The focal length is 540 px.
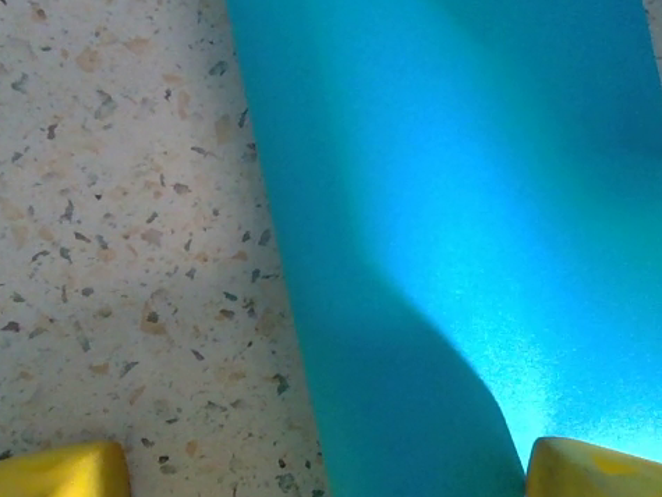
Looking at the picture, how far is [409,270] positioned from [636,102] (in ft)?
0.202

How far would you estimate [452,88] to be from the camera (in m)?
0.105

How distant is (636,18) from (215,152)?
0.302ft

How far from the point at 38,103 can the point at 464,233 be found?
0.080 metres

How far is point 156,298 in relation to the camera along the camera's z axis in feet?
0.311

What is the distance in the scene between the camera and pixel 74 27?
0.096 metres

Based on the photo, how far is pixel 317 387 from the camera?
9.7cm

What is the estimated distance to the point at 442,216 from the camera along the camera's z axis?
0.102 metres

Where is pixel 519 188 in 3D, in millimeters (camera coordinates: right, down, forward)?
(36, -11, 106)

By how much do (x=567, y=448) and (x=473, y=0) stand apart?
8.4cm

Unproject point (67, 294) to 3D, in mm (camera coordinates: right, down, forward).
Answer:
(-46, 8, 92)

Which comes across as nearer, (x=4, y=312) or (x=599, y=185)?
(x=4, y=312)

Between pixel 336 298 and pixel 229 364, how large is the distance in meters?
0.023

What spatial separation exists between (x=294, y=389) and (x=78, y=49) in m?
0.072

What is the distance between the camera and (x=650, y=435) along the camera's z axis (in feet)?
0.348

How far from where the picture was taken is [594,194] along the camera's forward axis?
0.109 meters

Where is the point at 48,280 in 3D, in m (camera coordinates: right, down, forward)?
(-0.049, 0.006, 0.091)

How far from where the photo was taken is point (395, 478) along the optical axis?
0.315 ft

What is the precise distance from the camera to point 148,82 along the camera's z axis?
0.098 m
